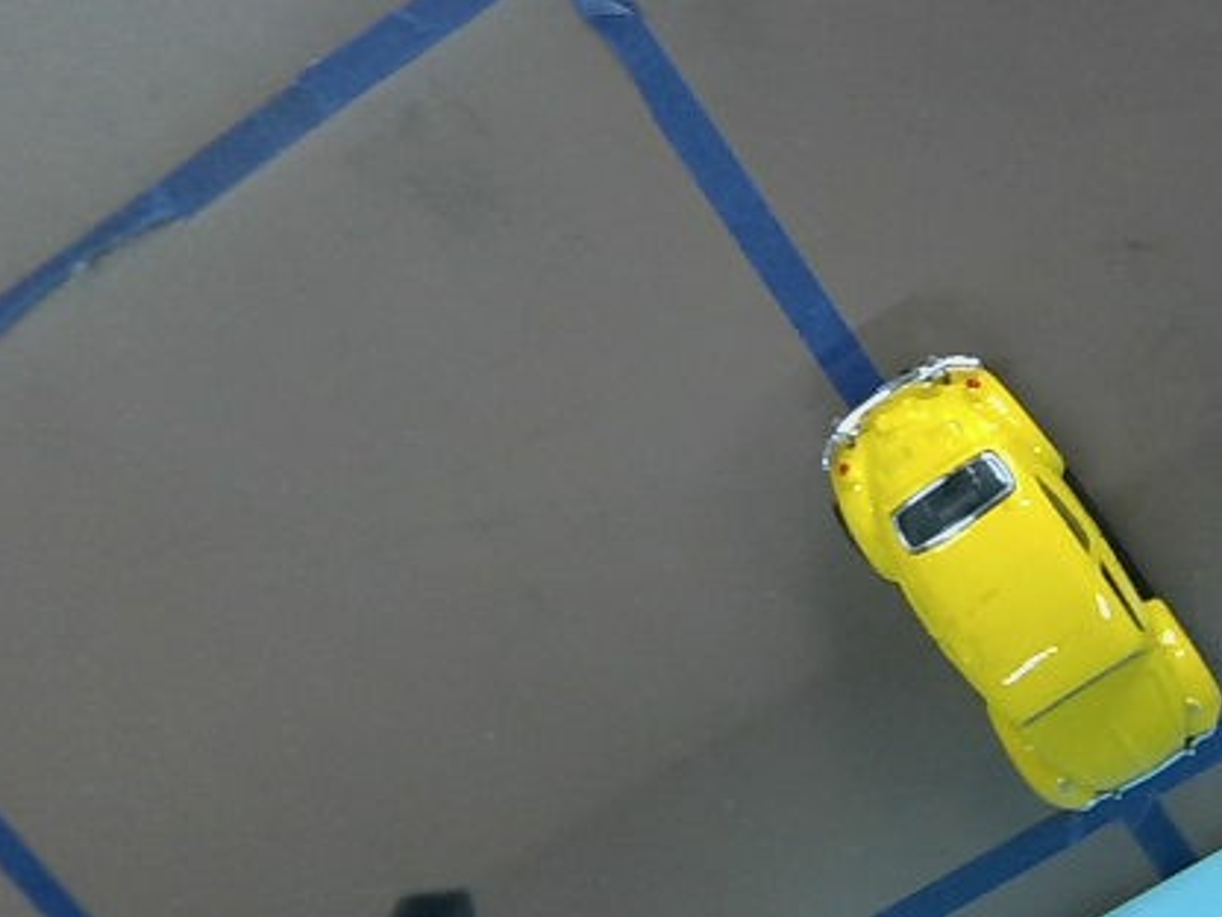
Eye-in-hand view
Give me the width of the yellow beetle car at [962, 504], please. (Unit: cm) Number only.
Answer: 4.3
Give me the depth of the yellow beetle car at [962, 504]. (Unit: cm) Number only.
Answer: 27.6
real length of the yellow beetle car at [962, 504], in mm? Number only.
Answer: 103
